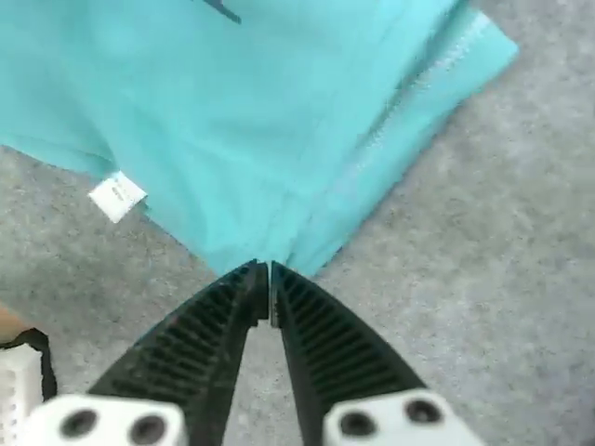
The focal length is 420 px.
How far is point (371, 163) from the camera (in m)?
0.17
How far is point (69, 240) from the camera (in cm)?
19.9
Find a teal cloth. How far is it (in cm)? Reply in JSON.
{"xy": [265, 130], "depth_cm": 17.0}
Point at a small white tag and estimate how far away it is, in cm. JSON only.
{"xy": [116, 195], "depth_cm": 19.0}
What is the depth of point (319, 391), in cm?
8.4
